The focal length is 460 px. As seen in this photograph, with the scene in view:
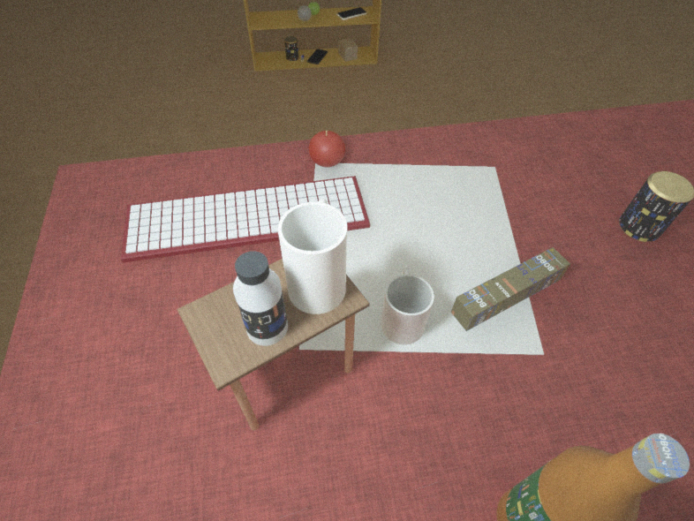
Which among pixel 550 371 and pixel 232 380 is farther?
pixel 550 371

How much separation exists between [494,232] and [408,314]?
308 millimetres

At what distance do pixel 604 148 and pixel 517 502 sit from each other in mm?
798

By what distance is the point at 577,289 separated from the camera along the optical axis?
30.48 inches

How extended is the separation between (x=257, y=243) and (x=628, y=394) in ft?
2.058

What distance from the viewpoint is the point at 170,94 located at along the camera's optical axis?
2413 millimetres

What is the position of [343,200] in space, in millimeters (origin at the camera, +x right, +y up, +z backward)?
(-6, 114, -873)

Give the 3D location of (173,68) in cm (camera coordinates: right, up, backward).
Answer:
(-96.0, 106.2, -256.4)

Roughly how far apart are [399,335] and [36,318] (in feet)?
1.859

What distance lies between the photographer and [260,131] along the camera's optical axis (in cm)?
224.3

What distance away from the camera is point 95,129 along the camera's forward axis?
223.3 cm

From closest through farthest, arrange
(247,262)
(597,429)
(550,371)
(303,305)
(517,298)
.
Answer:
(247,262), (303,305), (597,429), (550,371), (517,298)

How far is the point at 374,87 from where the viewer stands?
247.9 cm

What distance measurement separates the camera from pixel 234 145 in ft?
7.140

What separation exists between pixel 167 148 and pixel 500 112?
165.0cm

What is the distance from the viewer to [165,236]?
809mm

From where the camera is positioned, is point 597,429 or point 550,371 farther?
point 550,371

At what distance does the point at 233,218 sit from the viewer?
83.7cm

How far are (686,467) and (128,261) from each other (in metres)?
0.785

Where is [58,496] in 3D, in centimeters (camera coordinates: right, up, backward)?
(-35.8, -29.4, -57.6)

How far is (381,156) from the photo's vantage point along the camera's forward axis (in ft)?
3.185

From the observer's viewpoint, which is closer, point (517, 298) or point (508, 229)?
point (517, 298)

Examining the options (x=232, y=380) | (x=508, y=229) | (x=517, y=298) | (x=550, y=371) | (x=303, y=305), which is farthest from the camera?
(x=508, y=229)
